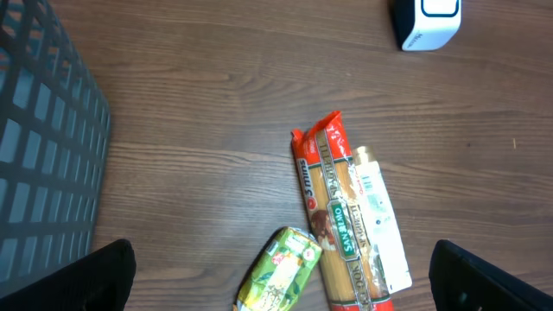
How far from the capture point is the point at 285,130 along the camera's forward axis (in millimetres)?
435

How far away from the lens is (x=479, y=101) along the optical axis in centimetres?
51.4

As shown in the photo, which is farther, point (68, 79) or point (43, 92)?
point (68, 79)

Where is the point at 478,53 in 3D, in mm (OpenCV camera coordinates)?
(391, -201, 541)

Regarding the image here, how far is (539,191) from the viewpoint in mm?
491

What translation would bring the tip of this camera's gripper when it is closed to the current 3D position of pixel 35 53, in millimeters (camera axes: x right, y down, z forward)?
(-166, -105, 97)

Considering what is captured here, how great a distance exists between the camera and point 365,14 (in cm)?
51.5

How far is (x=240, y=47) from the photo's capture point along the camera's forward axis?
0.454 meters

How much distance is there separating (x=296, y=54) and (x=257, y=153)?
0.184 metres

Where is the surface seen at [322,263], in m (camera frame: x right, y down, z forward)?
(0.061, 0.145, 0.377)

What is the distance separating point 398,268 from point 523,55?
0.512 m

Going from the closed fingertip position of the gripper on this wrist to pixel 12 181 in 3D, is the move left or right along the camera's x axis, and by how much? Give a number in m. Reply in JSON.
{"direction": "left", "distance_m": 0.168}

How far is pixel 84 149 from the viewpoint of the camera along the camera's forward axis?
0.285 meters

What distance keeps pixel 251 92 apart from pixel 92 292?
0.388 metres

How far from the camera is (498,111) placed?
0.516 meters

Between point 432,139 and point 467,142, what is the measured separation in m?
0.071

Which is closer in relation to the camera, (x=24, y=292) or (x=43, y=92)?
(x=24, y=292)

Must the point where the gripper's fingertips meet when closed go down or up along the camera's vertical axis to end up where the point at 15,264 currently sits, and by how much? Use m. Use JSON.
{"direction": "down", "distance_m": 0.039}

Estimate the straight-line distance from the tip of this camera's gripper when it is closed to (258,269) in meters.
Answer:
0.284

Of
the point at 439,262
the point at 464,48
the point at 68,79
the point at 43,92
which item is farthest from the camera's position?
the point at 464,48

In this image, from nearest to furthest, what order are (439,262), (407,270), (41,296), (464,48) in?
(41,296)
(439,262)
(407,270)
(464,48)

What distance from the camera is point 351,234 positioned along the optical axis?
1.187ft

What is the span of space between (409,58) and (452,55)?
3.66 inches

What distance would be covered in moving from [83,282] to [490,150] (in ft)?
1.974

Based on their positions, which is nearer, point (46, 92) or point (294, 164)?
point (46, 92)

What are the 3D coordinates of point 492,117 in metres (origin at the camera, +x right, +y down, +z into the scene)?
(0.397, -0.072, 0.511)

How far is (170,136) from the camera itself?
402mm
